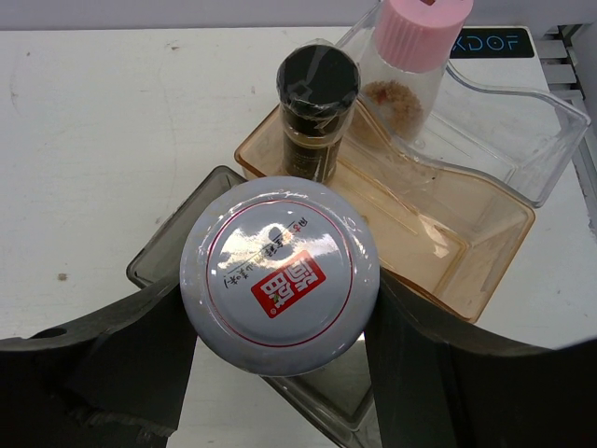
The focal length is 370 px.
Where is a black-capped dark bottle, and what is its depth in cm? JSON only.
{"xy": [317, 112], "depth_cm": 17.5}
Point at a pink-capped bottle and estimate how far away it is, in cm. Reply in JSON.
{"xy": [410, 57], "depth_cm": 20.6}
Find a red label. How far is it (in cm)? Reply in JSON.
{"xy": [281, 276], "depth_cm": 10.8}
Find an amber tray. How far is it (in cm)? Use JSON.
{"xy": [466, 232], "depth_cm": 25.9}
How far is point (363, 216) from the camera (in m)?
0.270
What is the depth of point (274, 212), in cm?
11.2
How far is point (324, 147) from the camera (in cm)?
21.0
